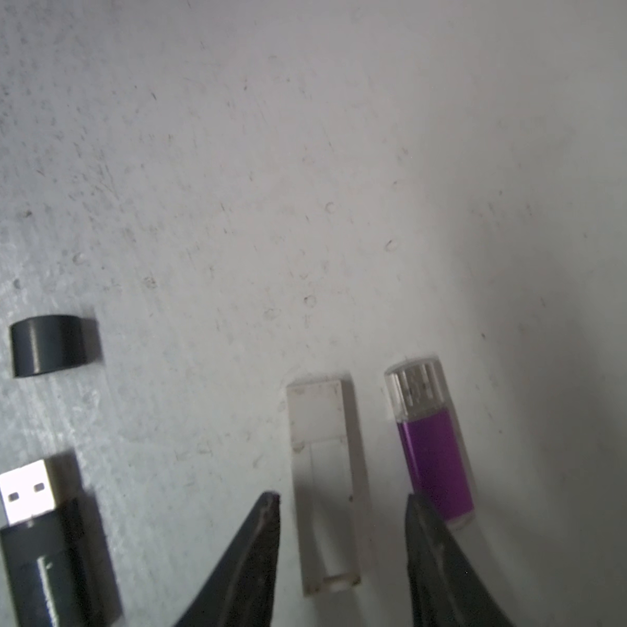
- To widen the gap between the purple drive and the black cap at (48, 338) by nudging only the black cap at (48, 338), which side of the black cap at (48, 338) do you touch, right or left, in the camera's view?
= right
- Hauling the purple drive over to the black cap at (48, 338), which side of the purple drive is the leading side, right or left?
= left
